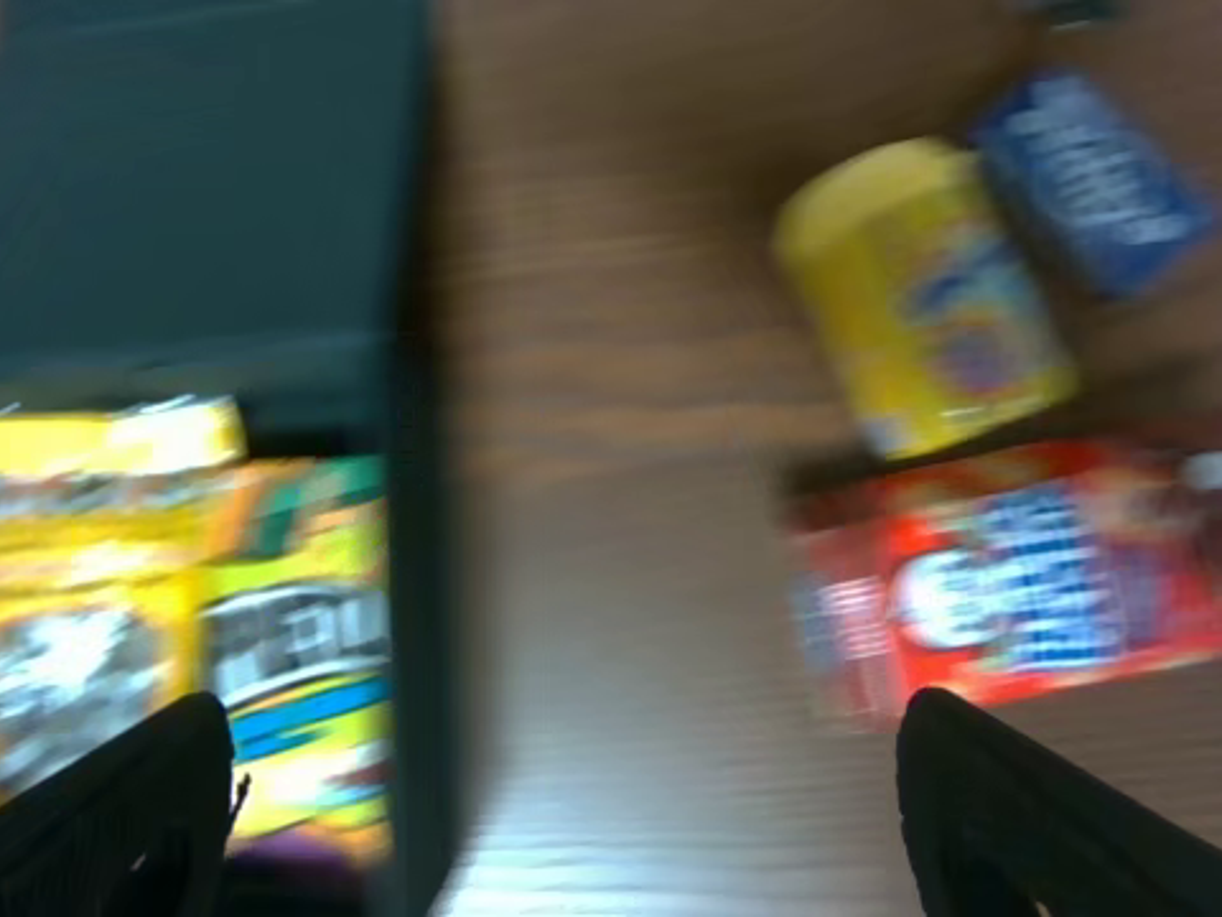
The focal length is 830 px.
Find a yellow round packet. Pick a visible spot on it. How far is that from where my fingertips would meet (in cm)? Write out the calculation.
Where the fingertips would meet: pixel (550, 758), depth ≈ 9.5 cm
Yellow round packet: pixel (922, 281), depth ≈ 24.9 cm
Forward = object depth - fingertip depth = 24.9 - 9.5 = 15.4 cm
Right of the fingertips ≈ 11.2 cm
Down from the fingertips ≈ -8.7 cm
Distance = √(forward² + right² + down²) = √(15.4² + 11.2² + (-8.7)²) = 20.9 cm
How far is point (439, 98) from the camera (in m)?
0.331
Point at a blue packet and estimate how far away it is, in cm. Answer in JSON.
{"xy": [1090, 174], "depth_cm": 27.5}
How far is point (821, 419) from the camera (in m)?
0.302
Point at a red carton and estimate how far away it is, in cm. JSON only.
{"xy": [1070, 574], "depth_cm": 24.7}
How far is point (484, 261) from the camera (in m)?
0.323
